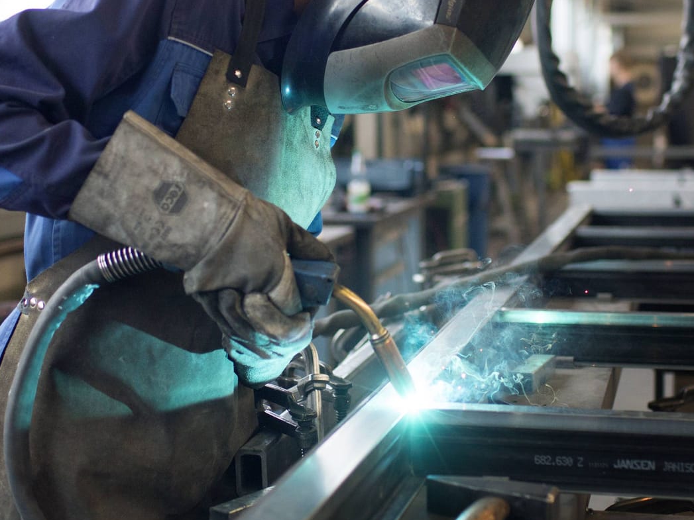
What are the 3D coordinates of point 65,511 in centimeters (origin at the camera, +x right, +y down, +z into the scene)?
(-35, 31, 118)

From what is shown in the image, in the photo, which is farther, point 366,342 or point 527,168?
point 527,168

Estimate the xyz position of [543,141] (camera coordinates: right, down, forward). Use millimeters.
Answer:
(1496, -905, 6835)

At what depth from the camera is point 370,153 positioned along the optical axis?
20.5 ft

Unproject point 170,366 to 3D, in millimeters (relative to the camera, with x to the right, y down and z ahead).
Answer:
(-233, 141, 1244)

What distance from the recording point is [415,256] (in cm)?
469

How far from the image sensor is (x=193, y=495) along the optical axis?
130cm

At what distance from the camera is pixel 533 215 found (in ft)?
31.1

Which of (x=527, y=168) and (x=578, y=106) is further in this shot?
(x=527, y=168)

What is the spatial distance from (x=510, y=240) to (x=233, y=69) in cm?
675

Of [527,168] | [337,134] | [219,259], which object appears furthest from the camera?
[527,168]

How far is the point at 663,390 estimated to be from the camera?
2.48 meters

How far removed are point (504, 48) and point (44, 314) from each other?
673mm

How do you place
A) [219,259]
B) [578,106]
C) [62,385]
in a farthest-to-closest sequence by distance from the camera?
[578,106] > [62,385] > [219,259]

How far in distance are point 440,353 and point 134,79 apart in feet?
1.82

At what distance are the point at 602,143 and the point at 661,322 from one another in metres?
8.05

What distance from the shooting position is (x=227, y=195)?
98 centimetres

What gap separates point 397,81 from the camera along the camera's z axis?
119 centimetres

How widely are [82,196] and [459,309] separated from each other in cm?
91

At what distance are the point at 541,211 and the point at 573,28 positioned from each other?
4.85 m

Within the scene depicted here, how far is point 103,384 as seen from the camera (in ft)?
3.89

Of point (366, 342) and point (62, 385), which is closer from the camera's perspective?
point (62, 385)

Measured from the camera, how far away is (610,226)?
272 centimetres
